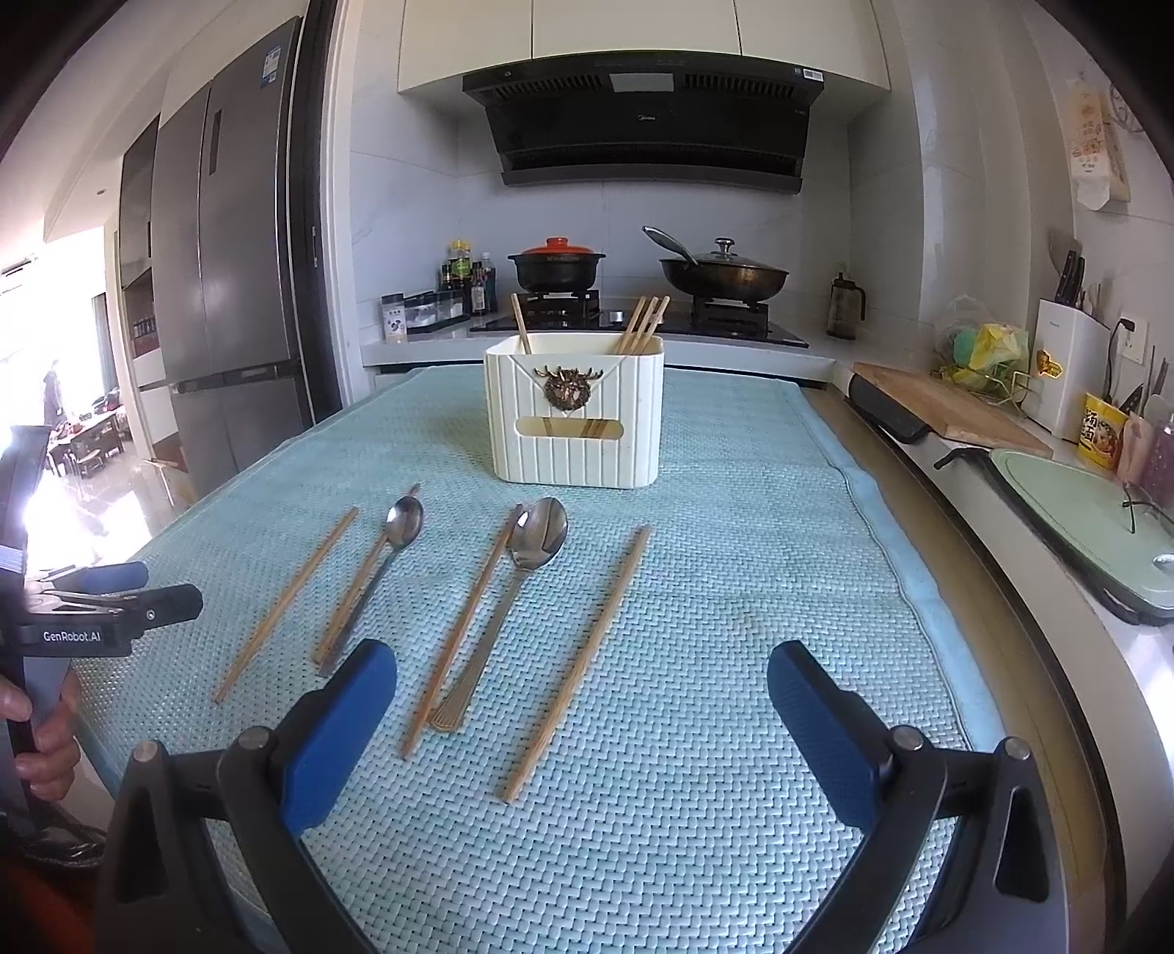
The orange lid is the target; the vertical direction the ribbed utensil box seen at column 544, row 435 needs to travel in the image is up.
If the ribbed utensil box seen at column 544, row 435 were picked up and set down at the wok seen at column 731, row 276, it would have traveled across the image to the right.
The translation of the orange lid seen at column 560, row 243 that puts it where the wok seen at column 731, row 276 is, in camera coordinates, is 381 millimeters right, 158 millimeters down and 140 millimeters back.
